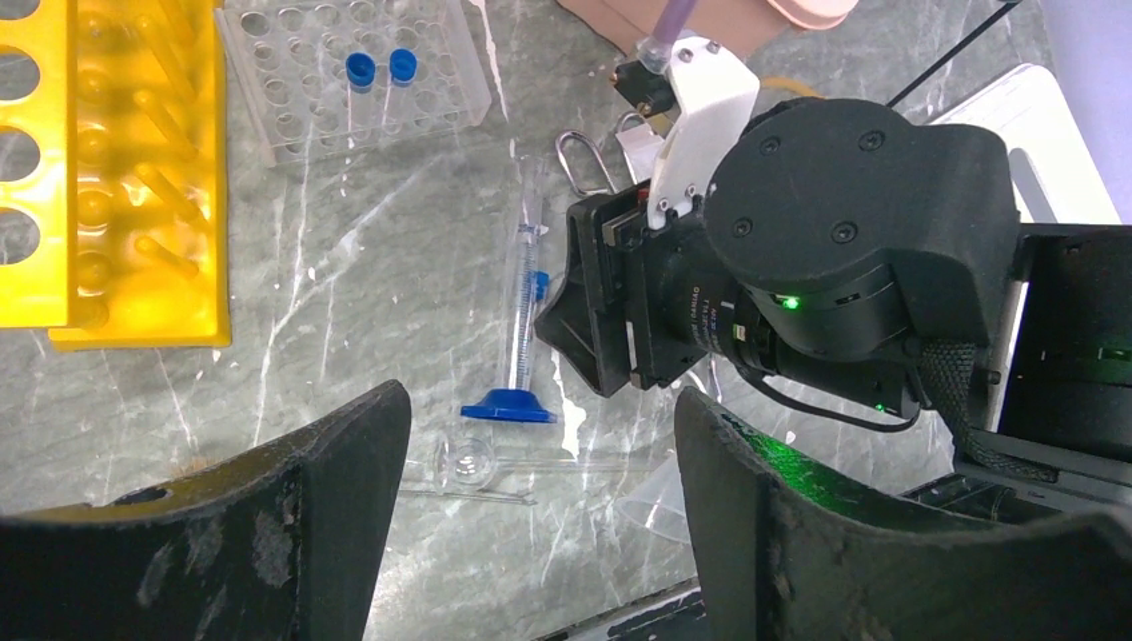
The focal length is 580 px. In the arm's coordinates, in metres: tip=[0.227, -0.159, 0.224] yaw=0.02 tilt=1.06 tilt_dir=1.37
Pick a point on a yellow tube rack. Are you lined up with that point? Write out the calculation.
Yellow tube rack: pixel (119, 283)
Spot straight below the gripper: (425, 394)
Offset right in the picture ~ -0.157 m
Offset up in the picture ~ 0.054 m
Picture right, in the arm's axes = (cos(yaw), sin(yaw)) = (cos(0.02), sin(0.02)) = (1.000, 0.020)
Picture up, in the arm's axes = (-sin(yaw), cos(yaw)) = (-0.020, 1.000)
Move = offset right * picture right + offset up * picture up = -0.157 * (1.000, 0.020) + 0.054 * (-0.020, 1.000) = (-0.158, 0.051) m
Goal = tip + move = (0.227, -0.159) + (-0.158, 0.051) = (0.069, -0.108) m
Distance to move = sqrt((-0.158)**2 + 0.051**2) = 0.166 m
Lined up (within 0.02 m)? 0.166 >= 0.02, so no
